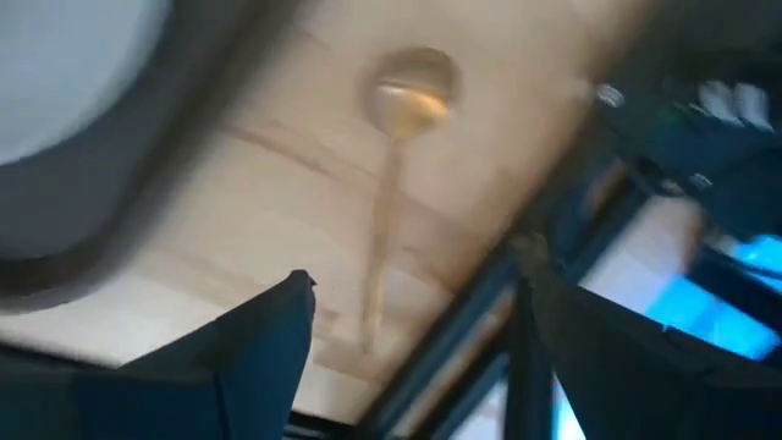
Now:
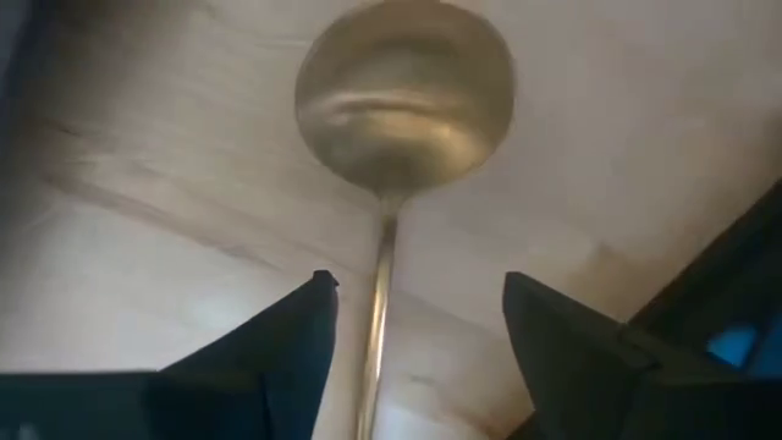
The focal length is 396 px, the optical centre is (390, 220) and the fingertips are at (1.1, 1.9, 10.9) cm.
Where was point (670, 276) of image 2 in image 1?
[529, 184]
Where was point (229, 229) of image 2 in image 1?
[315, 155]
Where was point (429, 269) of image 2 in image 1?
[417, 180]
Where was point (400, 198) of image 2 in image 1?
[403, 140]
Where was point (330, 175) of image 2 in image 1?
[368, 126]
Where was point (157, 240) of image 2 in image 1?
[277, 162]
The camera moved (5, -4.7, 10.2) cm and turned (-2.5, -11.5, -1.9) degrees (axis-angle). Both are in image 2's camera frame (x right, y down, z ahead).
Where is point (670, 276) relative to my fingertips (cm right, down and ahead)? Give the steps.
In image 1: (529, 184)
Lens distortion: small
Without the rotation = (529, 184) rotated by (2.5, 11.5, 1.9) degrees = (629, 169)
Shift in y = 169 − 276 = -107 px
Pixels from centre = 169 − 220 = -51 px
Depth = (focal length × move down − pixels from centre × move ahead) ÷ shift = (396 × (-4.7) − (-51) × 10.2) ÷ (-107) = (-1861.2 − (-520.2)) ÷ (-107) = -1341 ÷ (-107) = 12.5 cm
Right of the camera = (x − centre x) × depth ÷ focal length = (670 − 390) × 12.5 ÷ 396 = 8.8 cm
Down from the camera = (y − centre y) × depth ÷ focal length = (276 − 220) × 12.5 ÷ 396 = 1.8 cm
Offset = (right, down, depth) − fingertips = (8.8, 1.8, 12.5) − (1.1, 1.9, 10.9) = (7.7, -0.1, 1.6) cm
Would closing now pinch that exact spot? no
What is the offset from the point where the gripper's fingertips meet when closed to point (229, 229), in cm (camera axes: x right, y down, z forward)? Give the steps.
In image 1: (315, 155)
Lens distortion: small
Without the rotation = (315, 155) rotated by (2.5, 11.5, 1.9) degrees = (398, 137)
Shift in x = 398 − 229 = 169 px
Pixels from centre = 398 − 390 = 8 px
Depth = (focal length × move right − pixels from centre × move ahead) ÷ shift = (396 × 5 − 8 × 10.2) ÷ 169 = (1980 − 81.6) ÷ 169 = 1898.4 ÷ 169 = 11.2 cm
Right of the camera = (x − centre x) × depth ÷ focal length = (229 − 390) × 11.2 ÷ 396 = -4.6 cm
Down from the camera = (y − centre y) × depth ÷ focal length = (229 − 220) × 11.2 ÷ 396 = 0.3 cm
Offset = (right, down, depth) − fingertips = (-4.6, 0.3, 11.2) − (1.1, 1.9, 10.9) = (-5.7, -1.6, 0.3) cm
Would closing now pinch that exact spot? no
